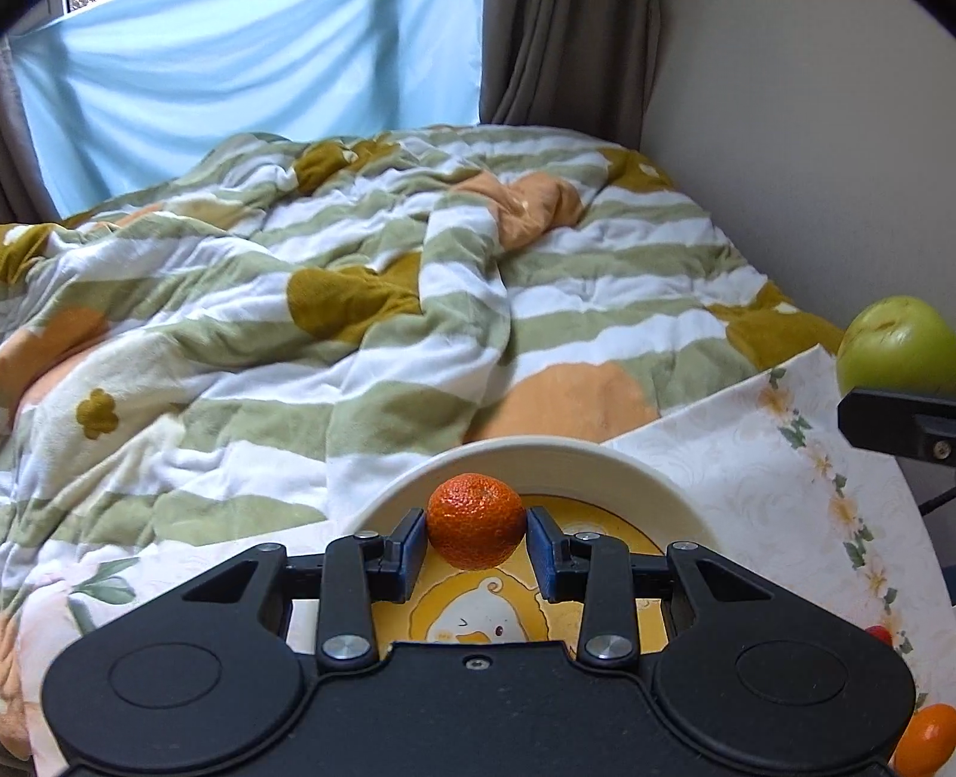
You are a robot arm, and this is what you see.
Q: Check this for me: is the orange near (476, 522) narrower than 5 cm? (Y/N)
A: Y
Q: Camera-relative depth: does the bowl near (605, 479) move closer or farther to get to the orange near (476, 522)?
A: closer
